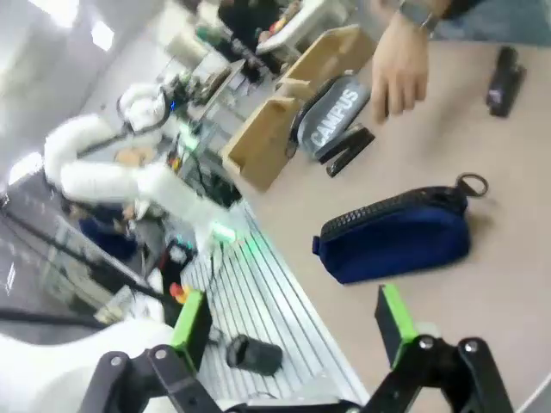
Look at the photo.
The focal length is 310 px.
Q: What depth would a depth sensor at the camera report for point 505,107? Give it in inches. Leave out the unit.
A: 13.4
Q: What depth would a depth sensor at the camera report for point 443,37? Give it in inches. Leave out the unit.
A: 22.7
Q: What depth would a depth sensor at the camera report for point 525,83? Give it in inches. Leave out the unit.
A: 13.4
